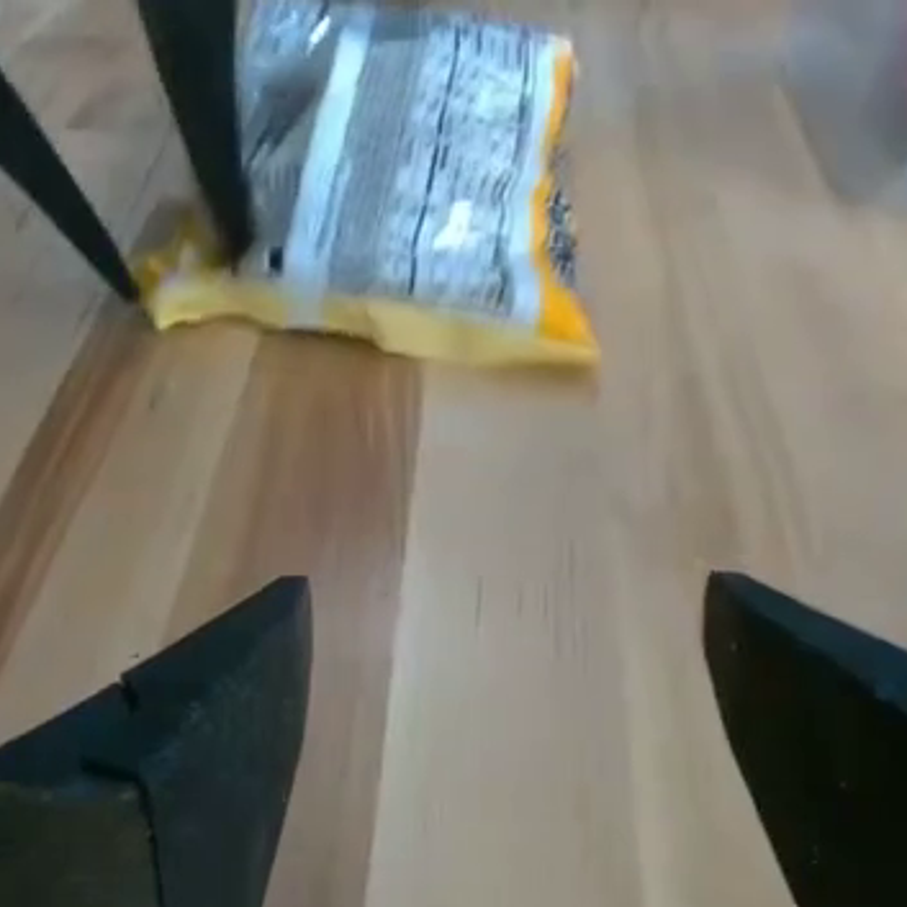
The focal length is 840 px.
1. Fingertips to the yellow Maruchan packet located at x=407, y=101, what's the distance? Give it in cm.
Around 18.1 cm, I'd say.
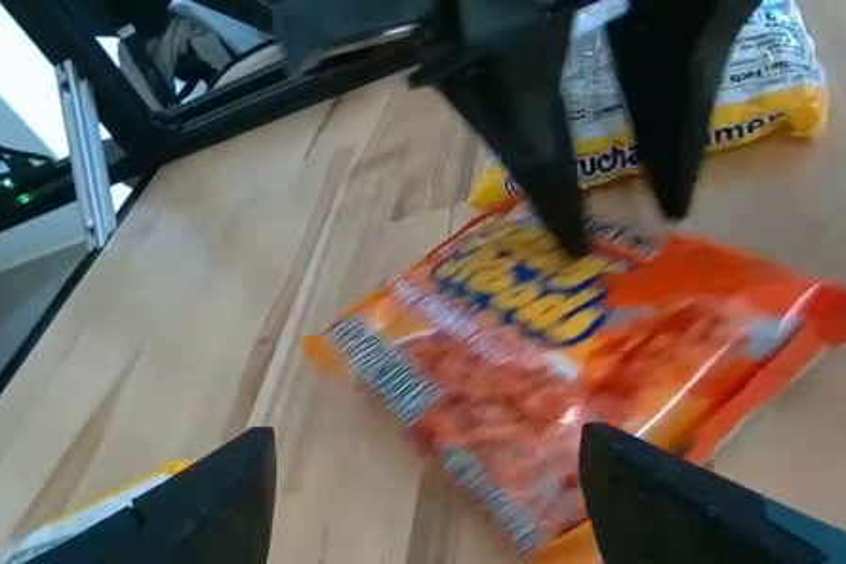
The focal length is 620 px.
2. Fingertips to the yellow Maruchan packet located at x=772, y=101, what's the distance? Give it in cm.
Around 20.2 cm, I'd say.
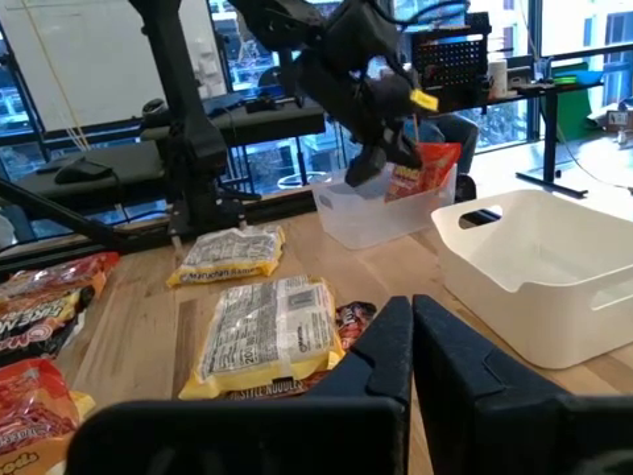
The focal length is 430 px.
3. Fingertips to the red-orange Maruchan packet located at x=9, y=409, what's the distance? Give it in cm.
Around 30.1 cm, I'd say.
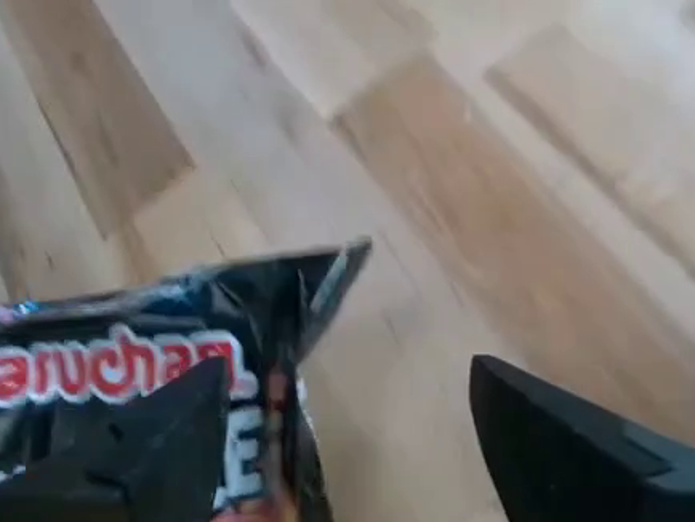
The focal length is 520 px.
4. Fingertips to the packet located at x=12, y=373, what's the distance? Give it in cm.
Around 8.5 cm, I'd say.
